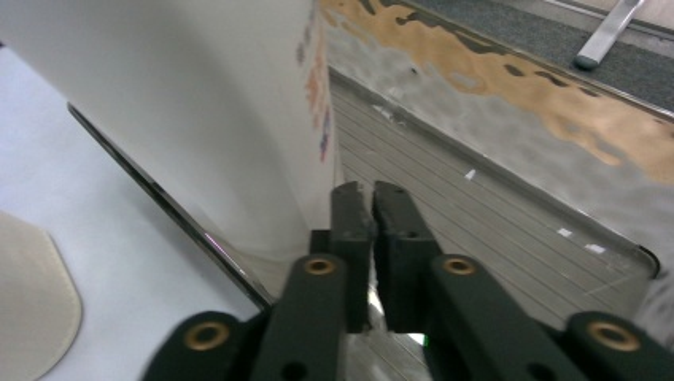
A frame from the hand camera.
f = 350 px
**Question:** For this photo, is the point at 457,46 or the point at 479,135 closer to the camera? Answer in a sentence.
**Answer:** Comparing the point at 457,46 and the point at 479,135, the smaller distance from the camera belongs to the point at 457,46.

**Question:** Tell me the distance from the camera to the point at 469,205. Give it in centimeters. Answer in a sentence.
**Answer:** The range from the camera to the point at 469,205 is 19.9 centimeters.

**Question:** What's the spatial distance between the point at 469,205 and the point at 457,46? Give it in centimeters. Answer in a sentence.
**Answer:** The 3D distance between the point at 469,205 and the point at 457,46 comes to 8.7 centimeters.

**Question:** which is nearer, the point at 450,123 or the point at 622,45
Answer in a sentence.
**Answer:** When the point at 450,123 and the point at 622,45 are compared by distance to the camera, the closer is the point at 450,123.

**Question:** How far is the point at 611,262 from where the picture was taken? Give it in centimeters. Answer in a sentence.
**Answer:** Looking through the camera, the point at 611,262 is about 17.7 centimeters away.

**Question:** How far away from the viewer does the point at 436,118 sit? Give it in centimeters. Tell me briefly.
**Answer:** The point at 436,118 is at a depth of 22.3 centimeters.

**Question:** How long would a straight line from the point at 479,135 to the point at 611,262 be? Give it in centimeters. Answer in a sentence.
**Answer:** distance from the point at 479,135 to the point at 611,262 is roughly 9.5 centimeters

